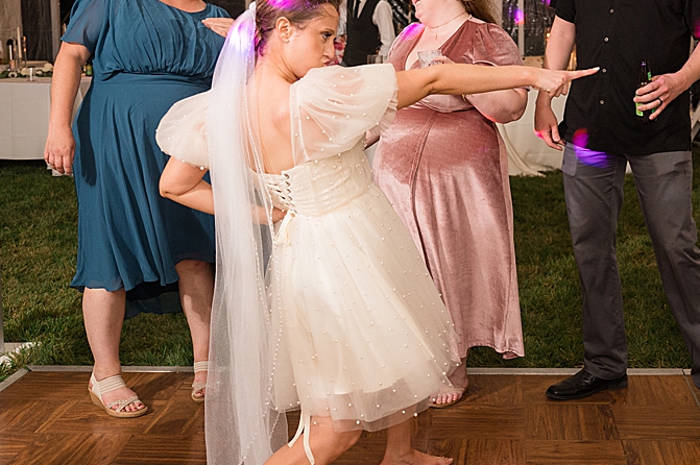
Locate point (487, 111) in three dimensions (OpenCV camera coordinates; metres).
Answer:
(0.44, -0.38, 3.13)

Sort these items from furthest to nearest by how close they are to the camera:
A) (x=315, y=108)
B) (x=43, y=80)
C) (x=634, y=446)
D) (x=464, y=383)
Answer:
(x=43, y=80)
(x=464, y=383)
(x=634, y=446)
(x=315, y=108)

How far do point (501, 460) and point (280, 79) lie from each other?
1305 mm

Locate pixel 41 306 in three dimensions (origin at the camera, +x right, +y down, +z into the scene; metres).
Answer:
(-1.38, 0.32, 4.82)

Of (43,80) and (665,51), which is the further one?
(43,80)

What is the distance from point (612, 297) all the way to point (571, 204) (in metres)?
0.34

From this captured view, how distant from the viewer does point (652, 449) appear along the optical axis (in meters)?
2.88

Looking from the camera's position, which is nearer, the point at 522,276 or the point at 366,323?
the point at 366,323

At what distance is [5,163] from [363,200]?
26.0ft

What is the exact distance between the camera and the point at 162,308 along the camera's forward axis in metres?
3.74

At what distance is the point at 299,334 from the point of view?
2246 millimetres

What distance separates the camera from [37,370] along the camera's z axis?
3847mm

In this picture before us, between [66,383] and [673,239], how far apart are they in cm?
214

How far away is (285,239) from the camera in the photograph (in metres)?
2.29

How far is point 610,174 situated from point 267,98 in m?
1.30

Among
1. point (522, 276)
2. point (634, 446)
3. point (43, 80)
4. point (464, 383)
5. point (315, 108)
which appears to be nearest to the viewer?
point (315, 108)

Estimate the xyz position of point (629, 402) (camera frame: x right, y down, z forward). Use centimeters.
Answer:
(92, 56, 325)

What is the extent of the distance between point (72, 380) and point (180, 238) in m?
0.72

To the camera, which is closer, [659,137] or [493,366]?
[659,137]

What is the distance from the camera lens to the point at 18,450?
10.2 ft

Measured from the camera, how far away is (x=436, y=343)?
2361mm

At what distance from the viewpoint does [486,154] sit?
3.25 meters

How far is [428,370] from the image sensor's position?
7.52 ft
